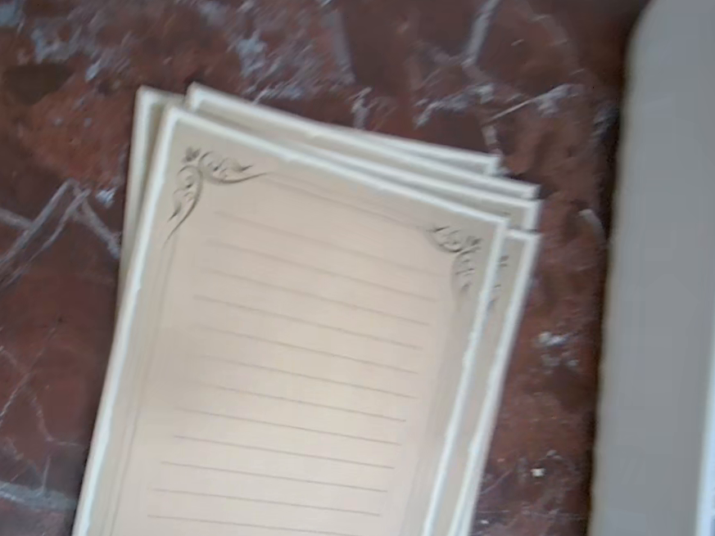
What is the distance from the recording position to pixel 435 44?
0.966 feet

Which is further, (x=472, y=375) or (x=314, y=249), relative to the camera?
(x=472, y=375)

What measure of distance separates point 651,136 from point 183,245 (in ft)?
0.787

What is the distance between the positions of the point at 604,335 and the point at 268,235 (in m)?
0.211

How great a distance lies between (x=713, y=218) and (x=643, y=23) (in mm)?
105

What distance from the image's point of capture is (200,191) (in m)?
0.235

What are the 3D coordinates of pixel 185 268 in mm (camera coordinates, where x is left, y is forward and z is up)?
(76, 233, 0)

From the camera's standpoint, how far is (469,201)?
12.14 inches

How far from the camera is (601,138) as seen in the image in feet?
1.155

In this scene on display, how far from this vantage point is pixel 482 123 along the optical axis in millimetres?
312

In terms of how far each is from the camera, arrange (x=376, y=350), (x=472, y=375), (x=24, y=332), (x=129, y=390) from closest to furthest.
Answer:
(x=24, y=332) → (x=129, y=390) → (x=376, y=350) → (x=472, y=375)

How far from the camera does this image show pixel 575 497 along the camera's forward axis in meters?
0.365

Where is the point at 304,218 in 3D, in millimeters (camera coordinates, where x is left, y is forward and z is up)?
(27, 262, 21)

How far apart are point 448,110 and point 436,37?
0.110ft

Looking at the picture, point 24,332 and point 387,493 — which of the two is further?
point 387,493

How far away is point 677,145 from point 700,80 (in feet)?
0.089

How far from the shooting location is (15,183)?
196 millimetres

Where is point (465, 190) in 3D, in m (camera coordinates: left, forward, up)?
(-0.049, 0.307, 0.036)

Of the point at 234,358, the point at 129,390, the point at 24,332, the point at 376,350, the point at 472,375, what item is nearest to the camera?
the point at 24,332

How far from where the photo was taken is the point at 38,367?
20.4 centimetres

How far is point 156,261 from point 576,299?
0.238 metres

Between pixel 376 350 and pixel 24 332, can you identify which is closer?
pixel 24 332

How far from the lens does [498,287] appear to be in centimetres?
31.8
